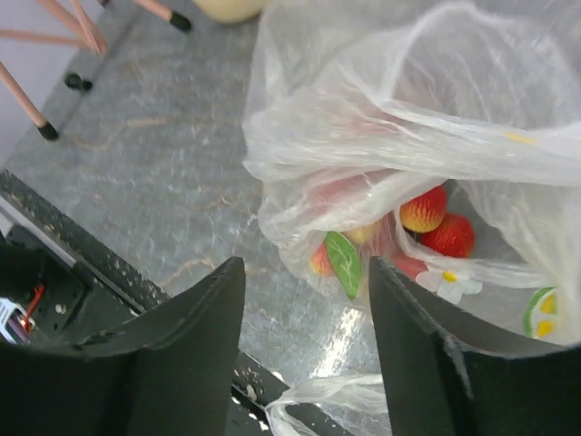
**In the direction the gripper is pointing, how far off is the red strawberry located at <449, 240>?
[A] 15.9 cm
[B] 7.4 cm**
[B] 7.4 cm

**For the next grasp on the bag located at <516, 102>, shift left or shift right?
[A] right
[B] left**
[A] right

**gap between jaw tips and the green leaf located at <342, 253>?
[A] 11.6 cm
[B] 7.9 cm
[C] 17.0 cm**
[A] 11.6 cm

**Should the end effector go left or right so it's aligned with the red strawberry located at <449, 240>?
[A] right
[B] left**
[A] right

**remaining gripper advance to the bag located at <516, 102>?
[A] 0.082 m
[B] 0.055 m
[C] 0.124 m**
[B] 0.055 m

